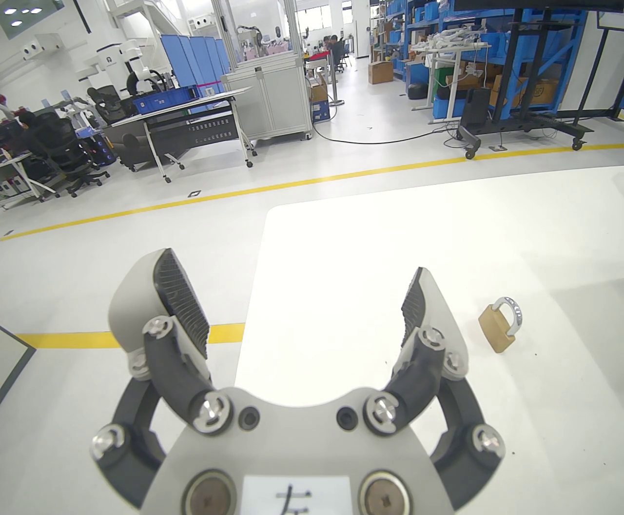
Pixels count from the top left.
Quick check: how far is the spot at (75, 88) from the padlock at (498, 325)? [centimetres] 705.7
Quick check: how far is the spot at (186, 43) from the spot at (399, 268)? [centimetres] 775.0
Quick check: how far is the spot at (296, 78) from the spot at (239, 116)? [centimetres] 83.0
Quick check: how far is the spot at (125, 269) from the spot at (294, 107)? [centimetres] 260.5
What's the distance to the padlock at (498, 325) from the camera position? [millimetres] 244
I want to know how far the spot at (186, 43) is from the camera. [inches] 207.3
